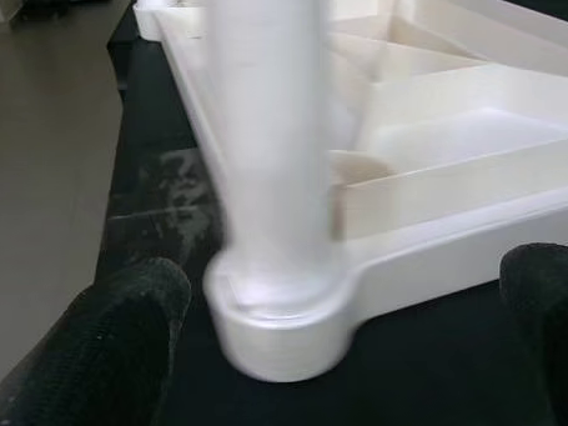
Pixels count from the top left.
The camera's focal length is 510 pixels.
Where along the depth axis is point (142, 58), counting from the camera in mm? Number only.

536

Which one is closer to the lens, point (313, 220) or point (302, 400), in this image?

point (313, 220)

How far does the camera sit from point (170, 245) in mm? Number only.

280

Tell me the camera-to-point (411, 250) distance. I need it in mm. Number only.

204

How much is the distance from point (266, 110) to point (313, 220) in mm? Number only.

42

